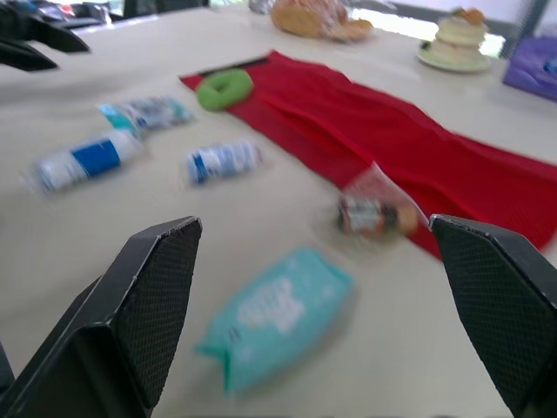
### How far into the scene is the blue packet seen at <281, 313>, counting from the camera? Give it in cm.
19.4 cm

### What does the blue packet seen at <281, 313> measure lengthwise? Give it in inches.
3.6 in

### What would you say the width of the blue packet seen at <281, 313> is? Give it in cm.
5.0 cm

